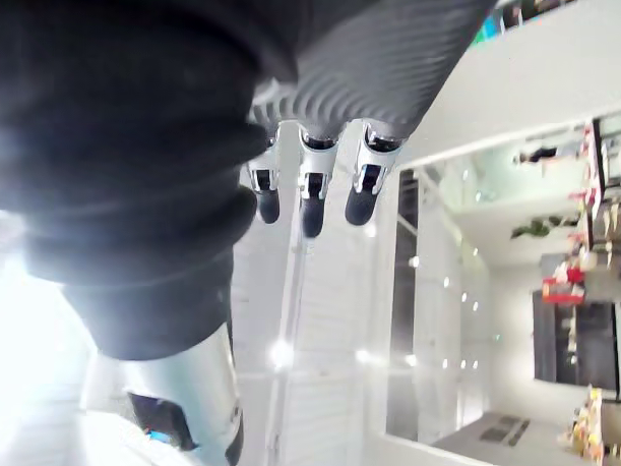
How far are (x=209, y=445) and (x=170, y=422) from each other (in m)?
0.013

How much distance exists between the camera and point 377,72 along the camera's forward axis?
0.256ft

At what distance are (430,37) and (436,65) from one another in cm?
1.2

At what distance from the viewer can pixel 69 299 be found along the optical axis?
0.196 feet

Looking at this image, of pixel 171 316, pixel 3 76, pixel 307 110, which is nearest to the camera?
pixel 3 76

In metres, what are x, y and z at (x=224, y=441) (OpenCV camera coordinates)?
(-0.024, 0.057, 0.081)

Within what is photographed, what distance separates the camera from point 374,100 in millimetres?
86

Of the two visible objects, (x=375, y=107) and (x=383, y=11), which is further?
(x=375, y=107)

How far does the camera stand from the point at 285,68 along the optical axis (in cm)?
6.5

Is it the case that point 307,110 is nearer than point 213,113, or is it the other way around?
point 213,113

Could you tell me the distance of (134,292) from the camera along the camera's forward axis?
0.057 m

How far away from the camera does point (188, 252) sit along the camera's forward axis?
5.7 centimetres

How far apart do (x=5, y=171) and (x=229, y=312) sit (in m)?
0.051

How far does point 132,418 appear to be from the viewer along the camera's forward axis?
74 millimetres

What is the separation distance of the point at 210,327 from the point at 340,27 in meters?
0.071

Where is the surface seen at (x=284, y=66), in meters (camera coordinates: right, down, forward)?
(-0.005, -0.033, 0.064)

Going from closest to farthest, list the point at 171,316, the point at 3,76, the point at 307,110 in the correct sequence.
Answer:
the point at 3,76 → the point at 171,316 → the point at 307,110

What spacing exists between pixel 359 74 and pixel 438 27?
19 mm

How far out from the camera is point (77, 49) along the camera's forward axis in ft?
0.130

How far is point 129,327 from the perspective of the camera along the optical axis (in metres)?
0.060

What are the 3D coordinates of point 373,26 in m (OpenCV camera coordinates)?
(0.013, -0.042, 0.066)

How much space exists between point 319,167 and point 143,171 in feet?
0.398
